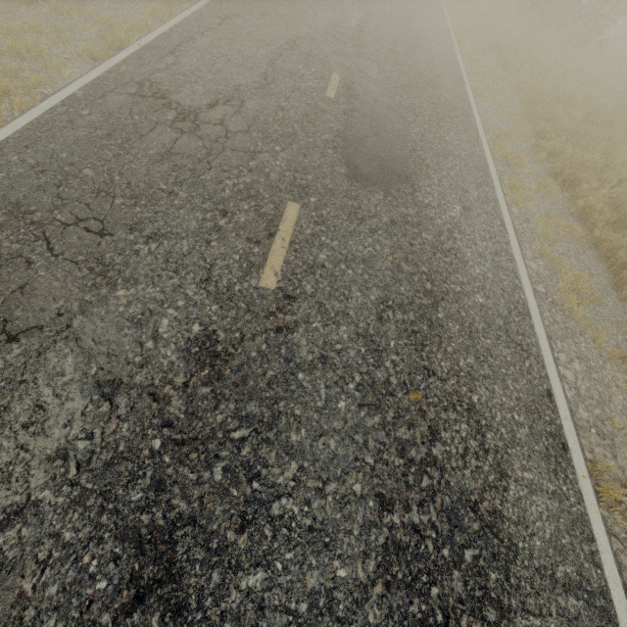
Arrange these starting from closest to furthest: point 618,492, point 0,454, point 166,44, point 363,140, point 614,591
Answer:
point 0,454, point 614,591, point 618,492, point 363,140, point 166,44

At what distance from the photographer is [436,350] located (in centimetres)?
352

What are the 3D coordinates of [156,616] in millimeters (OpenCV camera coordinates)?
(-944, 1821, 1883)

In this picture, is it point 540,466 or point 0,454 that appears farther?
point 540,466

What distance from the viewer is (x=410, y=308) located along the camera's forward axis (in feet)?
12.3

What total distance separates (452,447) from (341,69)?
801 centimetres

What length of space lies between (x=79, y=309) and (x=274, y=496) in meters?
2.32

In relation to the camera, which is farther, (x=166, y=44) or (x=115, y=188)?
(x=166, y=44)

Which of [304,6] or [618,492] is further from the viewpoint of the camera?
[304,6]

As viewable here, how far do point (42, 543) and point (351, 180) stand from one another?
5057 millimetres

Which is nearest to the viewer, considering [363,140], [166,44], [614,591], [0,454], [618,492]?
[0,454]

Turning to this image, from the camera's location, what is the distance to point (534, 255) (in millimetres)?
5402

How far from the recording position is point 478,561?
2.49 m

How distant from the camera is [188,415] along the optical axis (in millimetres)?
2518

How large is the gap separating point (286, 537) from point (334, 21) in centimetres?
1196

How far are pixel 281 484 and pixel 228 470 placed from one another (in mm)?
419

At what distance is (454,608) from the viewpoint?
229cm

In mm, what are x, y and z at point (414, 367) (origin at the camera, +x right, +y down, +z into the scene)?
(1069, 573, 3307)

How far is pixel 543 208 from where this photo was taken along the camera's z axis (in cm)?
645

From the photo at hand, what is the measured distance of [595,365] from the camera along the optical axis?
14.2 feet

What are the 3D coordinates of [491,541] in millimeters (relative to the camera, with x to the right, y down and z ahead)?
(1477, 1892, 2604)

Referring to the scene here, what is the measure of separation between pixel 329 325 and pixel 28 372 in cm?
256

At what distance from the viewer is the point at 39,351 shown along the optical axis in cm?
254
